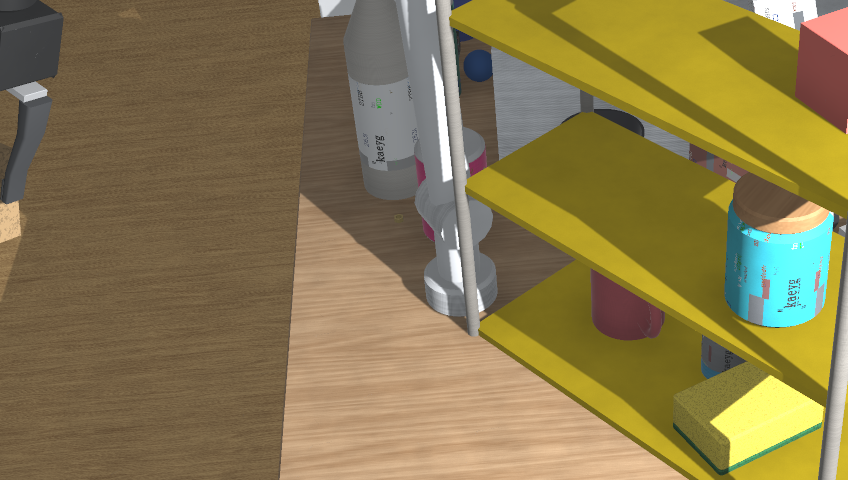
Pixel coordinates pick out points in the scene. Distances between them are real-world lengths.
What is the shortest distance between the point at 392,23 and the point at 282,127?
69.29 inches

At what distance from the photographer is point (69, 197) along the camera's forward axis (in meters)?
3.055

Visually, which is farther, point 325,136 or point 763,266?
point 325,136

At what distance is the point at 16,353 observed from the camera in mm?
2660

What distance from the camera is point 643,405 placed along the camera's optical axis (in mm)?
1278

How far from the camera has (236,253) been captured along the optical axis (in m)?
2.842

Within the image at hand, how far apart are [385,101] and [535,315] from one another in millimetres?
289

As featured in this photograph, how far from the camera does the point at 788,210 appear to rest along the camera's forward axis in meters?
1.030

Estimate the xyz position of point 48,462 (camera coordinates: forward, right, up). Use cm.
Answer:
(242.4, -64.4, -38.2)

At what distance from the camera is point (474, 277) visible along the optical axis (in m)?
1.343

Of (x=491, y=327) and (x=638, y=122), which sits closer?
(x=491, y=327)

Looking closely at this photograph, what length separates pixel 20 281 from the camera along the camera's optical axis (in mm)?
2836

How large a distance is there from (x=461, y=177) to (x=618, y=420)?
10.20 inches

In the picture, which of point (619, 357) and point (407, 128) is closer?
point (619, 357)

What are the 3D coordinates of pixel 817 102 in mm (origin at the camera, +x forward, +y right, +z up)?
(1005, 280, 98)

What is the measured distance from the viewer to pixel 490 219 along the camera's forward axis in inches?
53.40

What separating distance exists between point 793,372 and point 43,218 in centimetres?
223.7
